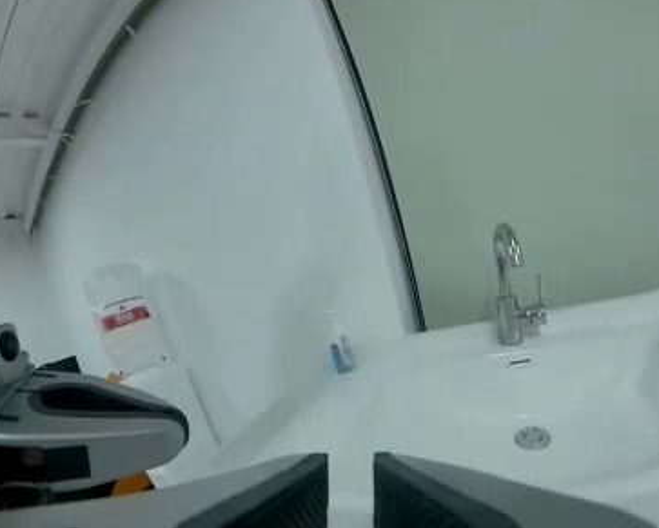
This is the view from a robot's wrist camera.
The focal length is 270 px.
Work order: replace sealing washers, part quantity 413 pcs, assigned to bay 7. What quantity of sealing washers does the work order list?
413 pcs
The small blue bottle located at (342,352) — depth?
65.5 centimeters
Which sits closer to the camera, pixel (144,229) or pixel (229,371), in this frame?
pixel (229,371)
Which is closer to where the photo was taken from, the faucet located at (507,300) or pixel (456,207)?
the faucet located at (507,300)
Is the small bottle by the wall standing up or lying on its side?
The small bottle is standing upright.
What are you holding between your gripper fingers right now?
Nothing
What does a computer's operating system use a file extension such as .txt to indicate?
The type of file
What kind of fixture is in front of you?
A white sink with a metal tap is in front of me.
